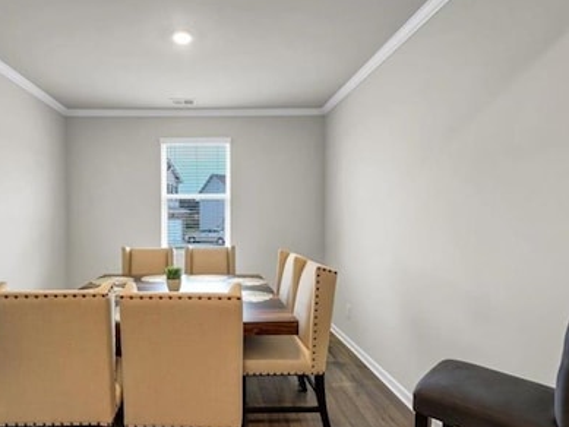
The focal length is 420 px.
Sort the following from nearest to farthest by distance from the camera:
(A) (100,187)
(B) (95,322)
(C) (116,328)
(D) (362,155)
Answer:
(B) (95,322) → (C) (116,328) → (D) (362,155) → (A) (100,187)

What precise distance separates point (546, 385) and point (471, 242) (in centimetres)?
70

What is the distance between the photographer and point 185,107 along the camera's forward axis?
459 cm

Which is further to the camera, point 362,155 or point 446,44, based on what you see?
point 362,155

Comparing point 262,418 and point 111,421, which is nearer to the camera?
point 111,421

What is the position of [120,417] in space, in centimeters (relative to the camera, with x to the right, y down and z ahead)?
(-93, 115, 226)

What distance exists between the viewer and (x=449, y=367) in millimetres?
1812

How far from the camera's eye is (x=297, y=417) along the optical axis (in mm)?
2679

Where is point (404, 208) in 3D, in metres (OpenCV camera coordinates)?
(0.78, -0.03, 3.01)

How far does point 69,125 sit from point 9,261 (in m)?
1.91

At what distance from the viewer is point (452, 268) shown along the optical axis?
2432 mm

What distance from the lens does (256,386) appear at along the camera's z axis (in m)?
3.10

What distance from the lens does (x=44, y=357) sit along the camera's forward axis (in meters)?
1.62

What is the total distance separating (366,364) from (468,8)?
2635 millimetres

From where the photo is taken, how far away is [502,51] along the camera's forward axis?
6.70 ft

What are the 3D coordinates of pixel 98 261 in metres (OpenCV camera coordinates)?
(-2.14, 0.55, 4.59)

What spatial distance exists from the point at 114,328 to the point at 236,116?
133 inches

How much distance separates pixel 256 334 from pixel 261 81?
251 centimetres

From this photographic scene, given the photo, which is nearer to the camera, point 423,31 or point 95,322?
point 95,322

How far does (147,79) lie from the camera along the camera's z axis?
357cm

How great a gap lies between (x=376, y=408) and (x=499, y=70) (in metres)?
2.09

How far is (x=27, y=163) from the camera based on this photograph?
140 inches

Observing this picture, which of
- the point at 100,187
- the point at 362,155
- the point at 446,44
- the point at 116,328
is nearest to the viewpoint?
the point at 116,328
